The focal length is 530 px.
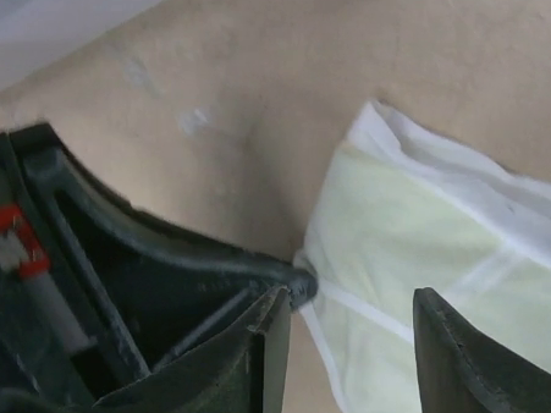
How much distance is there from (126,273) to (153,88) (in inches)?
4.34

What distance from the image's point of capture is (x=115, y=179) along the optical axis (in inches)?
11.90

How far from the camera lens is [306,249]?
23.6 centimetres

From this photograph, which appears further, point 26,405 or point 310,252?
point 310,252

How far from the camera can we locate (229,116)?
23.7 cm

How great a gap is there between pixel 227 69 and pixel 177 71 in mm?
29

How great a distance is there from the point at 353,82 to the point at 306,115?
0.026 m

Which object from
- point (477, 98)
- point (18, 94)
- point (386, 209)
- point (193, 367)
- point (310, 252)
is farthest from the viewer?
point (18, 94)

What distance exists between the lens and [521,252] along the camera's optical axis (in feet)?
0.576

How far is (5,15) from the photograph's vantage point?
8.22 inches

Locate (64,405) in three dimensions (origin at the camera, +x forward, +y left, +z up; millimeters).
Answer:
(161, 61, -58)

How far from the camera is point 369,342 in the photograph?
9.15 inches

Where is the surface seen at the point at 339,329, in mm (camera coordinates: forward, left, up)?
(241, -30, -57)

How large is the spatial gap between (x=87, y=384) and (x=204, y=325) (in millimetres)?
48

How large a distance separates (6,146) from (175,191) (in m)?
0.109

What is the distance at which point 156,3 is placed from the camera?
240 mm

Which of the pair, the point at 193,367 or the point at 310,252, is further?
the point at 310,252

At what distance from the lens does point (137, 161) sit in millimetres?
285

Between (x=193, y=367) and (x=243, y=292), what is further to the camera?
(x=243, y=292)

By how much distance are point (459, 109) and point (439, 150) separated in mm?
16

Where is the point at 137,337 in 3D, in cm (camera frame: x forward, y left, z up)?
(18.8, 4.7, -4.5)

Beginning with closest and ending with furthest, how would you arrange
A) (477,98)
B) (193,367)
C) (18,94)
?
(193,367), (477,98), (18,94)

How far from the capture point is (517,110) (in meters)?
0.162
